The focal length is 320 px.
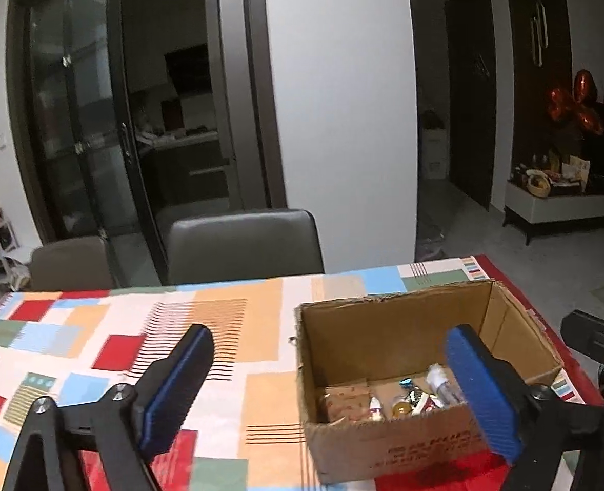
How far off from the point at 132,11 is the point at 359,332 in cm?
404.3

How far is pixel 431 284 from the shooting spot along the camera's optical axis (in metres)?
0.57

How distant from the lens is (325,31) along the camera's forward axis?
41.40 inches

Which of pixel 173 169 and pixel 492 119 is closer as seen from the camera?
pixel 492 119

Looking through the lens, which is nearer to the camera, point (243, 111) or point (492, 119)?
point (243, 111)

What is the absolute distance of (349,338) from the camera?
1.131 ft

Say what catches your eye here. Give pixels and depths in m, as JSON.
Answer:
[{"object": "patchwork tablecloth", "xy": [93, 344], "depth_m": 0.511}, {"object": "open cardboard box", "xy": [429, 385], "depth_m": 0.351}]

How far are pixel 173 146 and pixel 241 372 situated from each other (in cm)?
327.7

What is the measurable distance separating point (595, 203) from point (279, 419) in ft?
9.25

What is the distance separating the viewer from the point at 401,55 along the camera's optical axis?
1.09 m

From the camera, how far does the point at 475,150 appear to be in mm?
2607

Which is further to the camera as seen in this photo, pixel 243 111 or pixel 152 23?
pixel 152 23

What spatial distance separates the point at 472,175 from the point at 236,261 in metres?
2.82

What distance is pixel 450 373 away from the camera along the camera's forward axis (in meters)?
0.37

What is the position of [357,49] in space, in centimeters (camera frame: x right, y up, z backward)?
(20.8, 79.5, -108.6)

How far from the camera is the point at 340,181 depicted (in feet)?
4.45

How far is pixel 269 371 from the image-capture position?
17.21 inches

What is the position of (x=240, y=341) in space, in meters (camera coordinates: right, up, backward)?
(-0.103, -0.159, -0.501)
